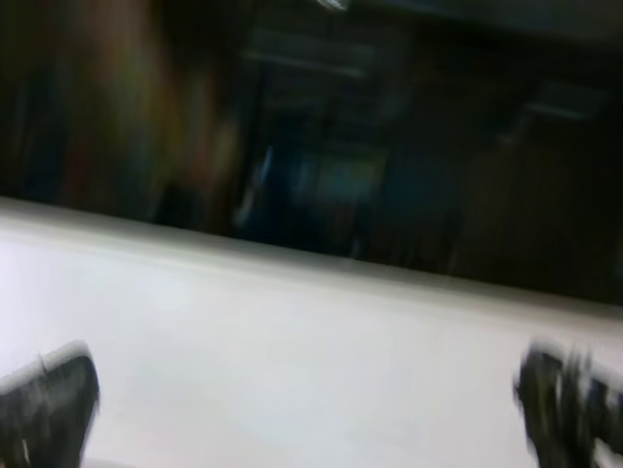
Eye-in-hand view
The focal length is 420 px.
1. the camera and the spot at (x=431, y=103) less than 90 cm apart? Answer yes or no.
yes
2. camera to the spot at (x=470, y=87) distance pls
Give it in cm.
approximately 59.1 cm
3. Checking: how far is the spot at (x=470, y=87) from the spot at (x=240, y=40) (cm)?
approximately 32.7 cm
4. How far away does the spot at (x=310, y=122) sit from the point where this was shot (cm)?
approximately 60.3 cm
